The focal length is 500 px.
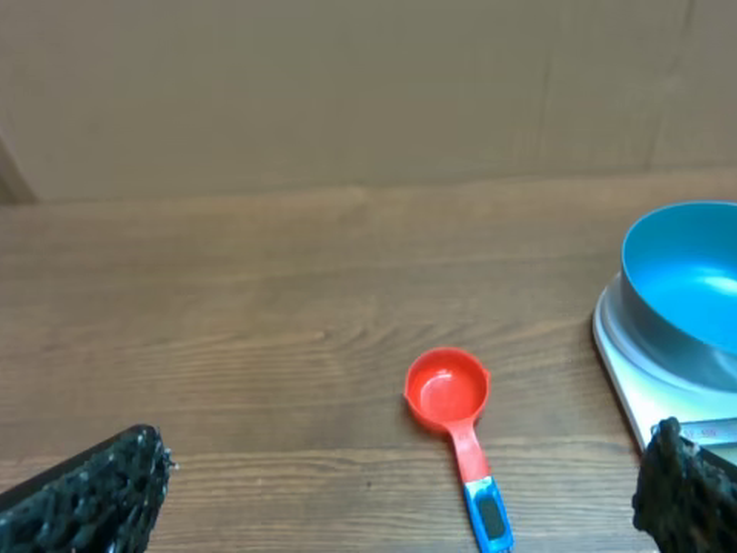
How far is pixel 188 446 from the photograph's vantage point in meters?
0.399

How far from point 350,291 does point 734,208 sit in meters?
0.348

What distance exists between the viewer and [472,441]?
34.5 cm

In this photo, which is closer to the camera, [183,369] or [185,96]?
[183,369]

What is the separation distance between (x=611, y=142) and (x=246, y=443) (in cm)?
53.5

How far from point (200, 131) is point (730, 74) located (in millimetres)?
623

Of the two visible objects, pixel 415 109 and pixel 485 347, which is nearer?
pixel 485 347

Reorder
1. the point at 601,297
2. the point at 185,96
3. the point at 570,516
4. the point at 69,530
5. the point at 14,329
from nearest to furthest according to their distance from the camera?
the point at 69,530, the point at 570,516, the point at 601,297, the point at 14,329, the point at 185,96

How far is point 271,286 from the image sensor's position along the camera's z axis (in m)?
0.527

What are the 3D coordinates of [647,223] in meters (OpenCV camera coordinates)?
(0.225, -0.043, 0.383)

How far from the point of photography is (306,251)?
1.846 feet

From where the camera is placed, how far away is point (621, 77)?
0.544 meters

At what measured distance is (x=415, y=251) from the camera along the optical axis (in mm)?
543

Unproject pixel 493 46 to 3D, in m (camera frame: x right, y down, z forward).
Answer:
(0.137, -0.250, 0.532)

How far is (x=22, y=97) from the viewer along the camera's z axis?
1.983ft

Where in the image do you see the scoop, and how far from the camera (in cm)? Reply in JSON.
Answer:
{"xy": [447, 387], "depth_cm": 39.3}

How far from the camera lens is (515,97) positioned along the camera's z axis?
568 millimetres

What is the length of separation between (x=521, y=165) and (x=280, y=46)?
31.8 centimetres
